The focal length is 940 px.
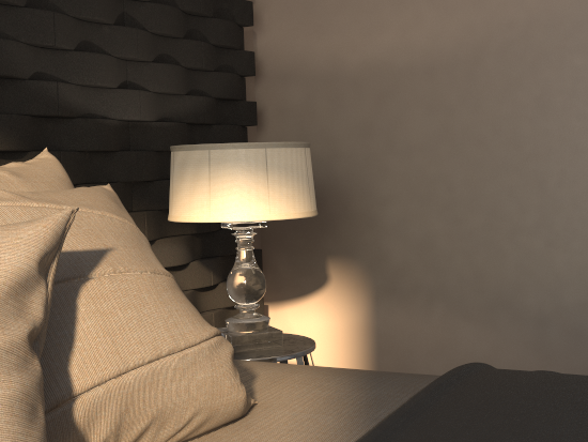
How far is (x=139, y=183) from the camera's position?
10.4 feet

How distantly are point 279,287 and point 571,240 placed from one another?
1250 millimetres

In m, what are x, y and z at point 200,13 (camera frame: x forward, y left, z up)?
(3.45, 0.34, 0.76)

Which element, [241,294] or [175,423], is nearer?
[175,423]

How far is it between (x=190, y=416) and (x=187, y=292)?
1.96 meters

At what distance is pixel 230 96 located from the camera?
3623 millimetres

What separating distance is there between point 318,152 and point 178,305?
248 centimetres

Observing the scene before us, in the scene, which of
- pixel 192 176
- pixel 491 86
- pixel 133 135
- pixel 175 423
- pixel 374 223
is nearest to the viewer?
pixel 175 423

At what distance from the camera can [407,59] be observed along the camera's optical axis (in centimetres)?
368

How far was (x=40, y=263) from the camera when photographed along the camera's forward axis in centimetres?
114

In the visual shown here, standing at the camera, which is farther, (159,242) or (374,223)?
(374,223)

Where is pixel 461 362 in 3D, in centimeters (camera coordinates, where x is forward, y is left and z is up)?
(366, -66, -55)

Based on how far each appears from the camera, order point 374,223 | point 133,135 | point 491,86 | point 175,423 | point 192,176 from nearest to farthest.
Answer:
point 175,423, point 192,176, point 133,135, point 491,86, point 374,223

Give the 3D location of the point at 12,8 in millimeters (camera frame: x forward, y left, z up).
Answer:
(2624, 767, 582)

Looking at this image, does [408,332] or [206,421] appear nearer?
[206,421]

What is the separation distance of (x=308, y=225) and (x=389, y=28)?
87 cm

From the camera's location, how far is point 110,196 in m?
1.67

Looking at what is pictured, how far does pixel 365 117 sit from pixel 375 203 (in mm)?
351

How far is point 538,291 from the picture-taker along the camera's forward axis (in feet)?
11.5

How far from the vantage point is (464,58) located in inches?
141

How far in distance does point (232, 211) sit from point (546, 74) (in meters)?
1.42

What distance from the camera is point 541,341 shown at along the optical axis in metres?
3.51

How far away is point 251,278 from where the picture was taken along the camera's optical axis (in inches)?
115
